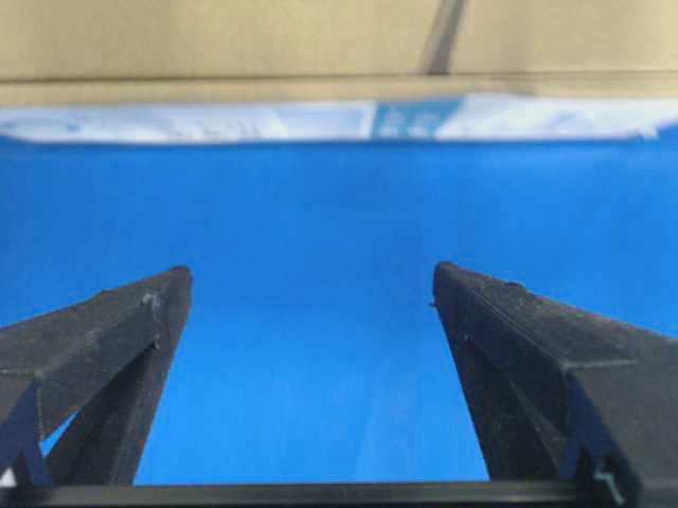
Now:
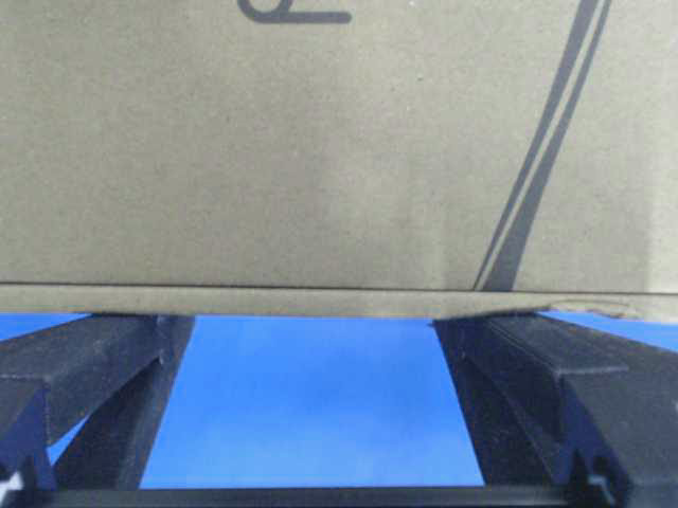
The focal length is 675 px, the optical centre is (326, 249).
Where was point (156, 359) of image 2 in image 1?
on the gripper
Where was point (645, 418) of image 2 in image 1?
on the gripper
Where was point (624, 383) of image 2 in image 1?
on the gripper
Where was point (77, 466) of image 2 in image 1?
on the gripper
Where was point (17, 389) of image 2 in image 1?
on the gripper
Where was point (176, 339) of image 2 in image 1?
on the gripper
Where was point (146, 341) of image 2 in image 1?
on the gripper
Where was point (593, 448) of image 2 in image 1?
on the gripper
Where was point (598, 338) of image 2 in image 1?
on the gripper
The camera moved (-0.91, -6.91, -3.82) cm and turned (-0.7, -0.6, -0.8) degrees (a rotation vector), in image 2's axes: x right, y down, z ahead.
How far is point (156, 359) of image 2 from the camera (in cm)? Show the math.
Match in image 1: it moves with the camera, so can't triangulate
Estimated depth ~ 14.0 cm
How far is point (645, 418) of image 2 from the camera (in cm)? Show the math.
Match in image 1: it moves with the camera, so can't triangulate
Estimated depth ~ 8.7 cm
